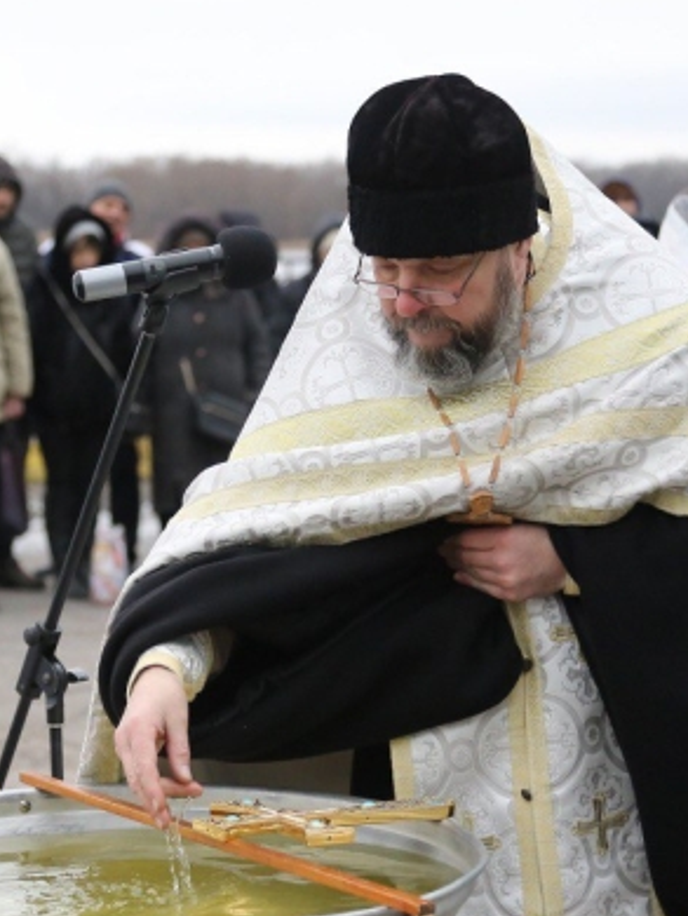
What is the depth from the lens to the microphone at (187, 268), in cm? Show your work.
Edge pixels: (75, 297), (276, 248)
Actual span across the view ≈ 30.0 cm
Span in pixels = sqrt((276 - 75)^2 + (297 - 248)^2) = 207 px
Focal length ≈ 2320 px
Depth = focal length * actual span / span in pixels = 2320 * 30.0 / 207 = 336.2 cm
